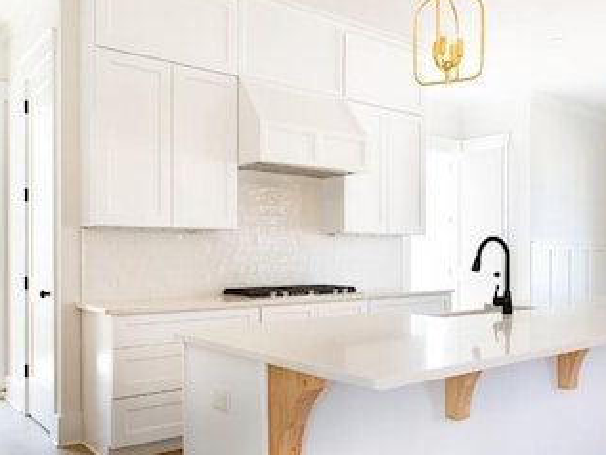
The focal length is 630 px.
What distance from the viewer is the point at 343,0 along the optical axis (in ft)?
14.6

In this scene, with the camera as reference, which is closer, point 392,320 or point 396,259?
point 392,320

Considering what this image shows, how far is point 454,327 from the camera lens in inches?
89.3

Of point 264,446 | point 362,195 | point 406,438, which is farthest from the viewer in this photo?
point 362,195

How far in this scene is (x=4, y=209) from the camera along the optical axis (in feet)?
17.5

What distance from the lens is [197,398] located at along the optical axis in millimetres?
2270

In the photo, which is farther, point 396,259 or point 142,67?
point 396,259

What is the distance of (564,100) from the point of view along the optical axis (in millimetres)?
6659

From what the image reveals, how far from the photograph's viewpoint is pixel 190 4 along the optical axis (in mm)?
4156

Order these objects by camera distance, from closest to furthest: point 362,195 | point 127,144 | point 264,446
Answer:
point 264,446 → point 127,144 → point 362,195

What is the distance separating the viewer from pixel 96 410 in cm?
378

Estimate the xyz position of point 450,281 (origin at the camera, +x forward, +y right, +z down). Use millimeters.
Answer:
(7036, 1702, 628)

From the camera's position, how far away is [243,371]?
2007 mm

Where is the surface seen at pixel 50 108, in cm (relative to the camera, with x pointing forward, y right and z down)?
(418, -148, -71)

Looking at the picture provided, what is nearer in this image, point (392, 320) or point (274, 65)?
point (392, 320)

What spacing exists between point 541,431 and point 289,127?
2.50 m

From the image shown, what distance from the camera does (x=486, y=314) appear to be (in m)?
2.76

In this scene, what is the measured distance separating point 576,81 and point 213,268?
4.04 meters

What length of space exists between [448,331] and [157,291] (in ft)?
8.30

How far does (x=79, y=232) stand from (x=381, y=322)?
2.28m

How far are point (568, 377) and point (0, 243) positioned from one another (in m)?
4.39

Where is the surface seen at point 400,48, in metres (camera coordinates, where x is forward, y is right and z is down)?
(5.13, 0.81, -1.44)

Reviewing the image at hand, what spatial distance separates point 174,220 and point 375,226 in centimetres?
160
